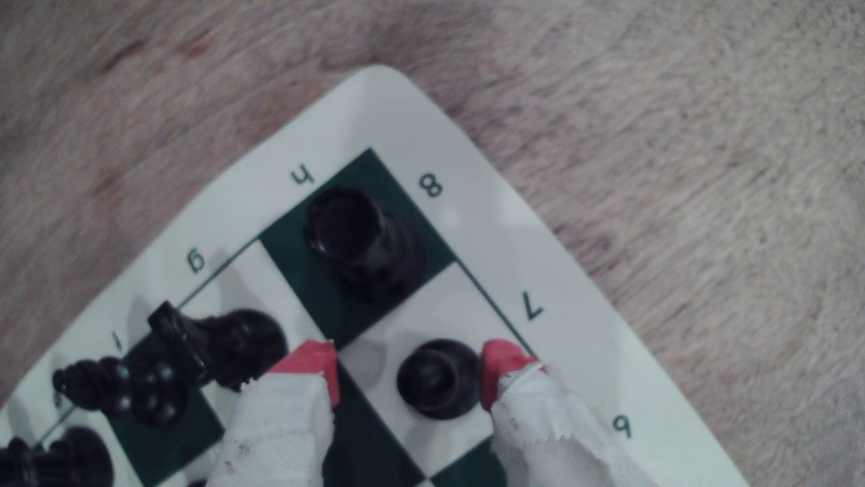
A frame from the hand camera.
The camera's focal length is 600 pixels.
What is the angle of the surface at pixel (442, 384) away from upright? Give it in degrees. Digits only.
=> 67
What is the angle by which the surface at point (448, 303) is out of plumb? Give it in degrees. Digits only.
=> 90
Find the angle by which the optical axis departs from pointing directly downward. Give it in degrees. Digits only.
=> 16
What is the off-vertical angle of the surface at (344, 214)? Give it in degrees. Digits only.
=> 82
